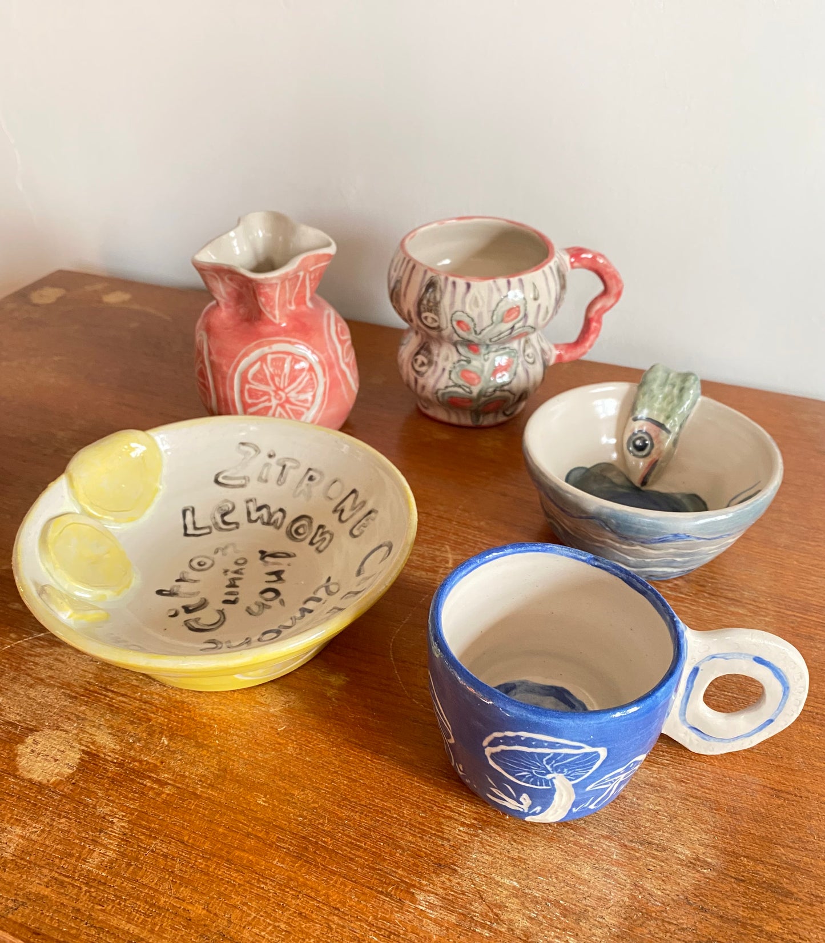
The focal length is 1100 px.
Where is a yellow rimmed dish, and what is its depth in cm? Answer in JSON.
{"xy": [214, 546], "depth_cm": 48.9}
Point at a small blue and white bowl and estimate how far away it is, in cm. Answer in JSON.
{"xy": [693, 468], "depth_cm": 50.0}
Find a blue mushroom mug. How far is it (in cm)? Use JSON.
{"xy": [584, 679], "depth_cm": 41.8}
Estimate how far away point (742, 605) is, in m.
0.46
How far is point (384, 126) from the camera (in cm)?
59.9
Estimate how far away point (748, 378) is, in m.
0.62
